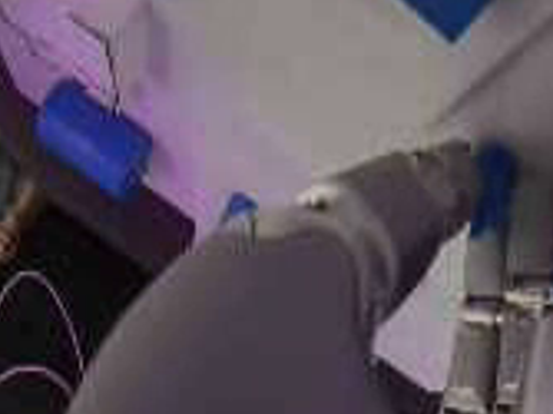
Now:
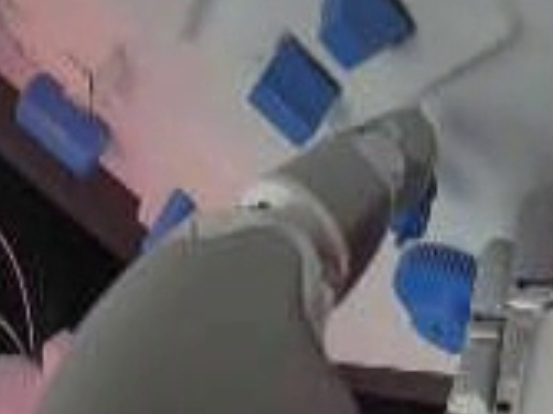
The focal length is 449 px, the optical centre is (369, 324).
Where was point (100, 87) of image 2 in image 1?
[125, 65]
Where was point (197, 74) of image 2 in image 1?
[254, 4]
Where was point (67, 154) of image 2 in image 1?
[99, 171]
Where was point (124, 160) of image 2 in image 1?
[174, 176]
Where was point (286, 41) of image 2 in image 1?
out of view
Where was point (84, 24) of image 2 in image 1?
out of view
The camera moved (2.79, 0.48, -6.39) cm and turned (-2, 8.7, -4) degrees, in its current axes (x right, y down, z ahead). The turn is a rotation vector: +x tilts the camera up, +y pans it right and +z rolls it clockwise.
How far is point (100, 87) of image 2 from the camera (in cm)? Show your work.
In image 1: (125, 65)
Lens distortion: too large to triangulate
Depth by eye ≈ 18.5 cm
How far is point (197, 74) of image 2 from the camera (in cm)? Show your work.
In image 1: (254, 4)
Lens distortion: too large to triangulate
Depth by eye ≈ 16.6 cm
